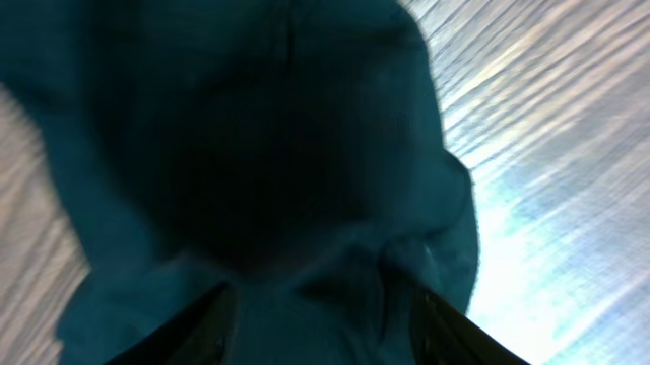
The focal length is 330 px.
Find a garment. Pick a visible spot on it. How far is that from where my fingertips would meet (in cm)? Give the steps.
Where the fingertips would meet: at (322, 299), depth ≈ 9.5 cm
Garment: at (236, 115), depth ≈ 16.6 cm
Ahead = object depth - fingertip depth = 16.6 - 9.5 = 7.1 cm
Right of the fingertips ≈ -4.4 cm
Down from the fingertips ≈ -6.8 cm
Straight-line distance = sqrt(ahead^2 + right^2 + down^2) = sqrt(7.1^2 + (-4.4)^2 + (-6.8)^2) = 10.8 cm
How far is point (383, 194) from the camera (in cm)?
17.4
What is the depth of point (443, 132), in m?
0.171
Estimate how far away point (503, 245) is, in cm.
19.0
